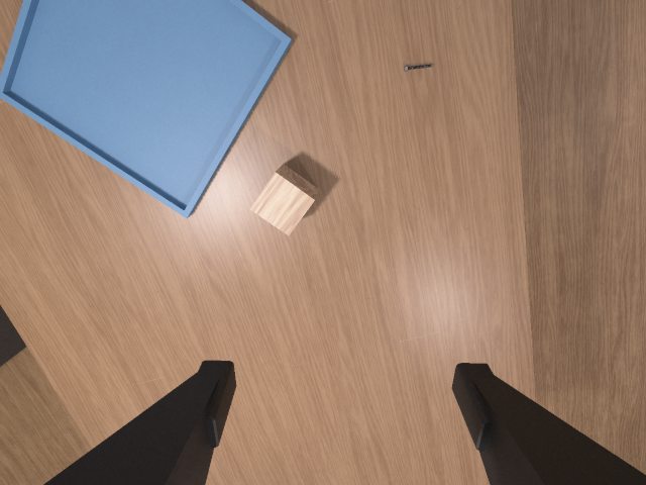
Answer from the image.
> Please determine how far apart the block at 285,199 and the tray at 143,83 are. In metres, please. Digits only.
0.184
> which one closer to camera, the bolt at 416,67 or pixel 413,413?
bolt at 416,67
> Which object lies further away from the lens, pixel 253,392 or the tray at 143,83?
pixel 253,392
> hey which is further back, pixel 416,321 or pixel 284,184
pixel 416,321
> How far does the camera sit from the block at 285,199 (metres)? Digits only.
0.354
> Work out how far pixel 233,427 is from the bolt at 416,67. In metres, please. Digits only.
0.522
